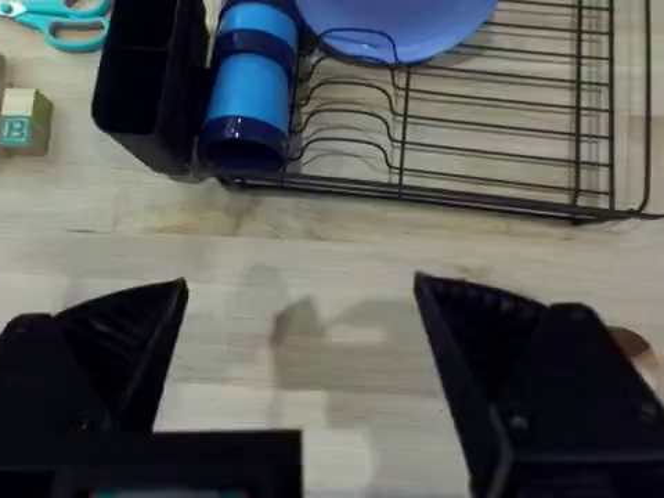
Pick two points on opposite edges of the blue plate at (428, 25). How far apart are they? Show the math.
True size ≈ 14.4 cm
Edges: (314, 31), (475, 31)
Size in the image = 475 - 314 = 161 px
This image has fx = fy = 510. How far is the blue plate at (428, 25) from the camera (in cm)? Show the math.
Depth = focal length · true size / size in the image = 510 · 14.4 / 161 = 45.6 cm
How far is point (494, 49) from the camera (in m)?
0.513
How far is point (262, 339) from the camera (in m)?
0.463
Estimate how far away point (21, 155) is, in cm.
51.1
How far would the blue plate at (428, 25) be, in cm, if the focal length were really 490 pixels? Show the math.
Depth = focal length · true size / size in the image = 490 · 14.4 / 161 = 43.8 cm
